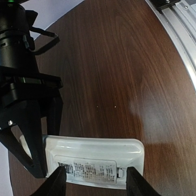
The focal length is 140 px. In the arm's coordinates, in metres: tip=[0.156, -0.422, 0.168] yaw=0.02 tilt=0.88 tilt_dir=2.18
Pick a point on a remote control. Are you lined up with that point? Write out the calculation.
Remote control: at (95, 157)
Where the gripper would land if lowered vertically: (102, 171)
Error right in the picture ≈ -0.004 m
Error up in the picture ≈ 0.012 m
Picture right, in the arm's axes = (cos(yaw), sin(yaw)) = (cos(0.02), sin(0.02)) = (1.000, 0.020)
Picture up, in the arm's axes = (-sin(yaw), cos(yaw)) = (-0.020, 1.000)
Move = error right × picture right + error up × picture up = -0.004 × (1.000, 0.020) + 0.012 × (-0.020, 1.000) = (-0.004, 0.012) m
New position = tip + move = (0.156, -0.422) + (-0.004, 0.012) = (0.152, -0.410) m
Length of the move = √((-0.004)² + 0.012²) = 0.013 m
Lined up (within 0.02 m)? 0.013 < 0.02, so yes
